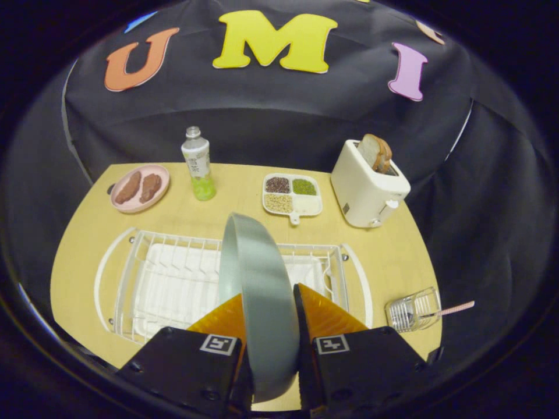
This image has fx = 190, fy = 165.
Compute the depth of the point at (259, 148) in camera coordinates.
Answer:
It's about 25.5 in away.
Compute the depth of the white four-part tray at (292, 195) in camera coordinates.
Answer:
It's about 21.0 in away.
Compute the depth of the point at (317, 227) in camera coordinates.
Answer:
It's about 18.6 in away.
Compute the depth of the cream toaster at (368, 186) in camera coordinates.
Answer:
It's about 15.1 in away.
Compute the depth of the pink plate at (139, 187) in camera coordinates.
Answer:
It's about 18.5 in away.
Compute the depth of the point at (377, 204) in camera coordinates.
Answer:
It's about 15.8 in away.
